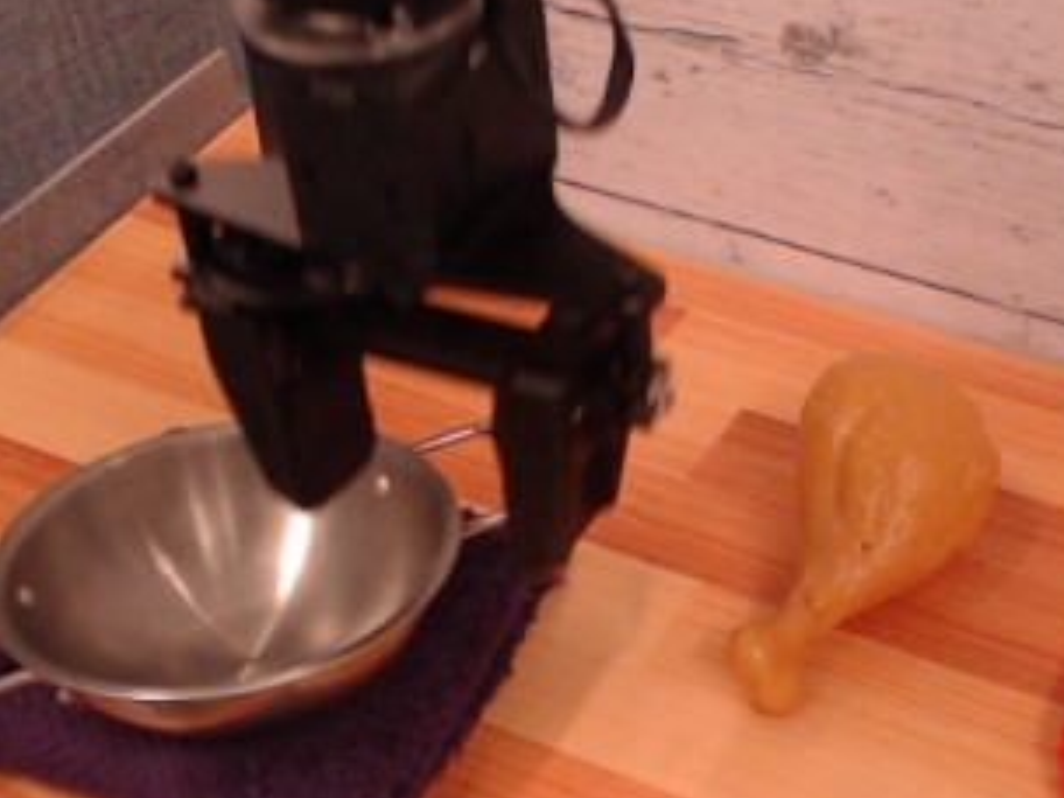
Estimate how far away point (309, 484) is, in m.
0.424
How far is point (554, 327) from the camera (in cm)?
37.2
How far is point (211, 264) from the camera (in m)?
0.398
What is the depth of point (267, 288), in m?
0.398
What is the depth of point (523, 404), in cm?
37.3
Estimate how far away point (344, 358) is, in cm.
42.2
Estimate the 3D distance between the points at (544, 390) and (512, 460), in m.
0.020
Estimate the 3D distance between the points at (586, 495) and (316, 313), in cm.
6.1
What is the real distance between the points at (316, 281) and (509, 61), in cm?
5.9
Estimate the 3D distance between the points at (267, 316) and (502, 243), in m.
0.052
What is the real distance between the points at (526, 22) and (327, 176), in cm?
4.5
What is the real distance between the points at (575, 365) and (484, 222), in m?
0.032
